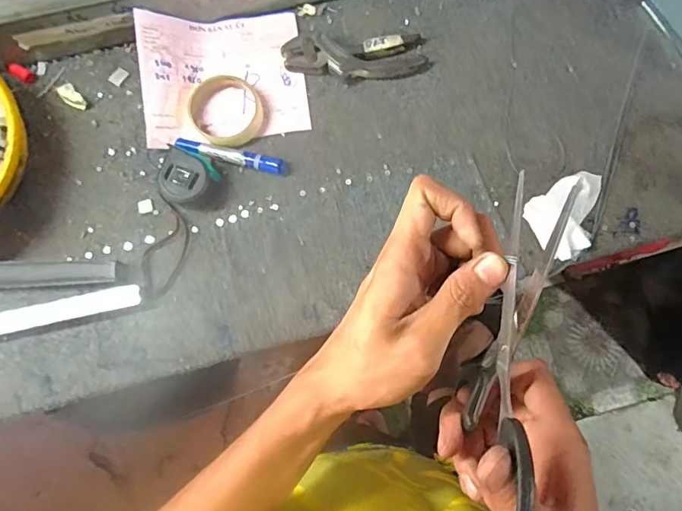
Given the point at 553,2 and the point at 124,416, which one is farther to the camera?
the point at 124,416

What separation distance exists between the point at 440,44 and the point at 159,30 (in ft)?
1.14

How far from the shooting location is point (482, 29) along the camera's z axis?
1.999ft

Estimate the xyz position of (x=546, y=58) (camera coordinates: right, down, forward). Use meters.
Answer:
(0.269, -0.257, 0.594)

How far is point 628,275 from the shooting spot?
1.36 metres

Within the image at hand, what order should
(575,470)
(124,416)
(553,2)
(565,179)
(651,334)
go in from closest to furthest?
(575,470) < (565,179) < (553,2) < (651,334) < (124,416)

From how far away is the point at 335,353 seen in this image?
0.882 ft

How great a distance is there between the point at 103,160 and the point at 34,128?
92mm

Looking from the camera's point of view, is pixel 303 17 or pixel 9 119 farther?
pixel 303 17

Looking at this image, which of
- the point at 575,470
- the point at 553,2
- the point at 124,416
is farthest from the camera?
the point at 124,416

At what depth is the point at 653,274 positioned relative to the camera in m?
1.33

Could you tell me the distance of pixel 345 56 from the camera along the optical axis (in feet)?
1.96

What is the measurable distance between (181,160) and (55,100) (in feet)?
0.68

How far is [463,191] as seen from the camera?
0.59 meters

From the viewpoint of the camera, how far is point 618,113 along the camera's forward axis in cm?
56.7

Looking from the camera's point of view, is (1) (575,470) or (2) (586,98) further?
(2) (586,98)

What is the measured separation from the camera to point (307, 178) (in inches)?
23.93

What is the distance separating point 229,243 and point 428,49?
13.91 inches

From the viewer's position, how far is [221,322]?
1.942 ft

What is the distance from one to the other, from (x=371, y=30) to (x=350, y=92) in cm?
9.1

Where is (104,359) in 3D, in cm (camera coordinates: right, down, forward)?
(-26.3, 11.7, 60.0)

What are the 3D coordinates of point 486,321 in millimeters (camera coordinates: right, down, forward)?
(450, 202, 1451)

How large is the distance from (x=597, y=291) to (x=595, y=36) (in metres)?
1.00
